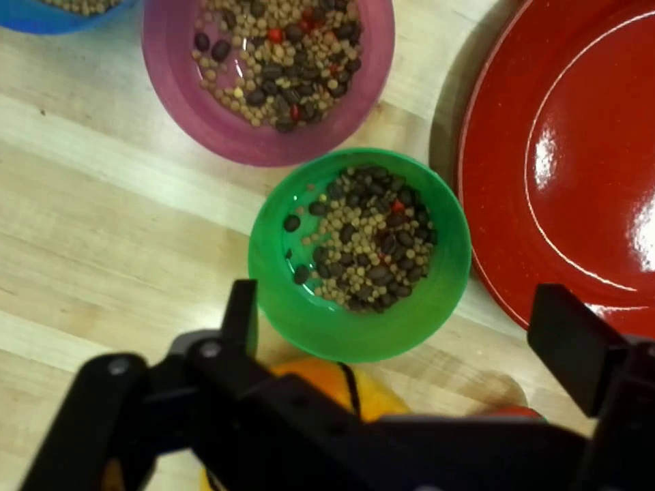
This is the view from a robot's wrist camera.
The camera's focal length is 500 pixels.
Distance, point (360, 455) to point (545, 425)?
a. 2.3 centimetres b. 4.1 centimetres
b. 4.1 centimetres
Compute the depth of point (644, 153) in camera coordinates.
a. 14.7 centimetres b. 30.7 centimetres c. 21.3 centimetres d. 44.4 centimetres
b. 30.7 centimetres
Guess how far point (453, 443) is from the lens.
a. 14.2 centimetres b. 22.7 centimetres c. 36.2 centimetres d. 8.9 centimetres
d. 8.9 centimetres
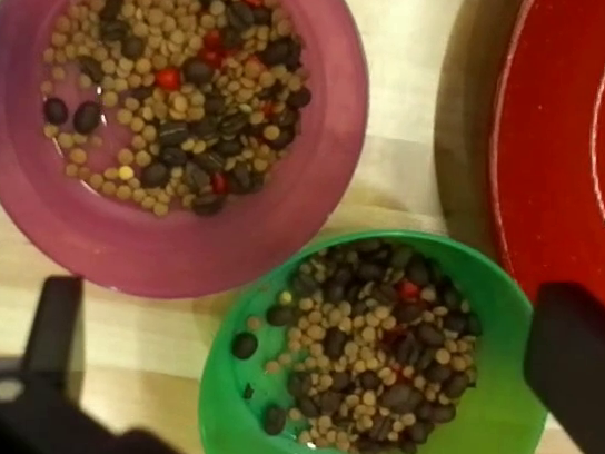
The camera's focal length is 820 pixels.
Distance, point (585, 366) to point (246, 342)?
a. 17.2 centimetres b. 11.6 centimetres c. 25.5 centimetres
a. 17.2 centimetres
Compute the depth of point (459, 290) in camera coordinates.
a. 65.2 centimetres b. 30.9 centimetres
b. 30.9 centimetres
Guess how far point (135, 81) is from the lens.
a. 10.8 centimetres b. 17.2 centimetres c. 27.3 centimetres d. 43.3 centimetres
c. 27.3 centimetres
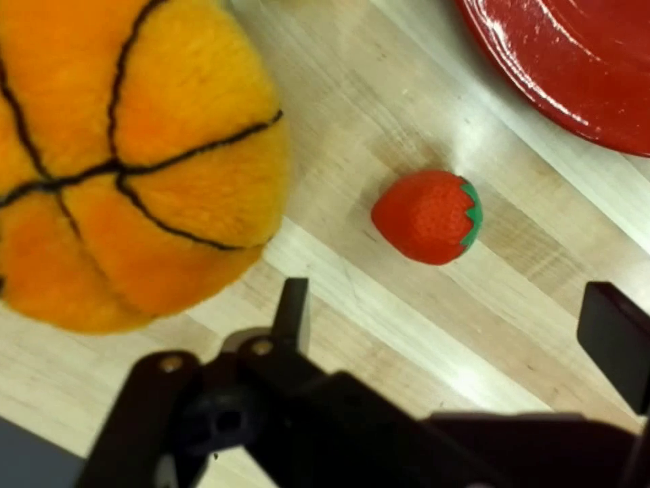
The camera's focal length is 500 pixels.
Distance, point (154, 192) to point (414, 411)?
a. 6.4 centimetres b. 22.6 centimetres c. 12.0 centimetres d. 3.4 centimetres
b. 22.6 centimetres
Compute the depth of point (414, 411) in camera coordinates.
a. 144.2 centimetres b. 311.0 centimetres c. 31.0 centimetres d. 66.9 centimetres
c. 31.0 centimetres
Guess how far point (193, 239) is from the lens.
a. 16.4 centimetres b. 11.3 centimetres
a. 16.4 centimetres
